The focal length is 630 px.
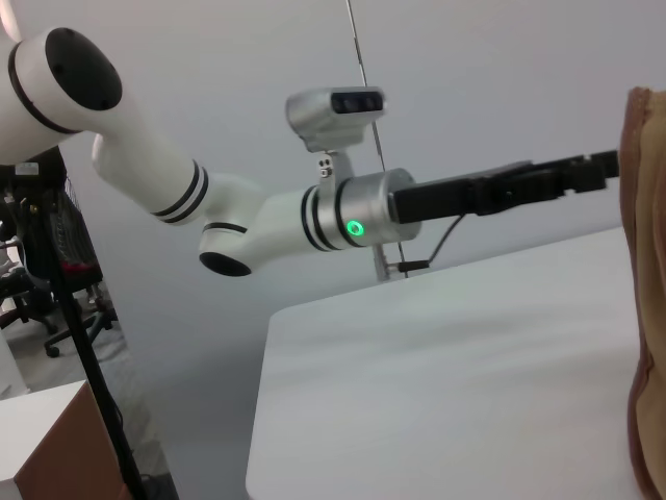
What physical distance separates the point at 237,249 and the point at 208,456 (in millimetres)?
491

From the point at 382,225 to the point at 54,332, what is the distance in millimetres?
2957

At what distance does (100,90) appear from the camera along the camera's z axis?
1.579 feet

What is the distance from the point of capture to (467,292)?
0.77 metres

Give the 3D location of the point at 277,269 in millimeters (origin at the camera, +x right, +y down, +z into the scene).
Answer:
(-86, 25, 868)

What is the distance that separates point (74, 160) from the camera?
0.82 metres

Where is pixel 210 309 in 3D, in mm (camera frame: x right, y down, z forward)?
(-181, 82, 885)

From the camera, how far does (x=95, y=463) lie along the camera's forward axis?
1.27 m

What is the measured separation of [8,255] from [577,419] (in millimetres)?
2976

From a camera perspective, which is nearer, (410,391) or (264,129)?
(410,391)

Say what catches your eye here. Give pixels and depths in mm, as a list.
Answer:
- tripod leg (87, 355): 1519 mm
- wooden box (52, 449): 1115 mm

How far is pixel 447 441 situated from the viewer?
19.83 inches

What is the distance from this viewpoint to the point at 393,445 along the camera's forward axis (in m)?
0.51

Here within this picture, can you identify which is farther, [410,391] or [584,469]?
[410,391]

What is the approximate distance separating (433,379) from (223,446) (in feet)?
1.55

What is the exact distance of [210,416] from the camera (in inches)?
36.82

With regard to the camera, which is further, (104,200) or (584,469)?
(104,200)

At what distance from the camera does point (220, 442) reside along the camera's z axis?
94.9cm
